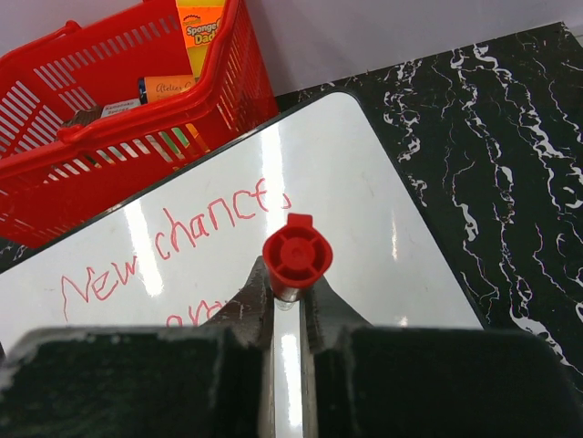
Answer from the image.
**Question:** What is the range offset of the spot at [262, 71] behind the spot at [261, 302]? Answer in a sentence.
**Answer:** Behind the spot at [261, 302], at a greater camera distance, sits the spot at [262, 71], by 0.45 m.

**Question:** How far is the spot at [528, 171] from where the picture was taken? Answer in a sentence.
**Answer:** From the lens, the spot at [528, 171] is about 0.43 m away.

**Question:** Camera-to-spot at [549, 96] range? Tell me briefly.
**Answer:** The depth of the spot at [549, 96] is 0.48 m.

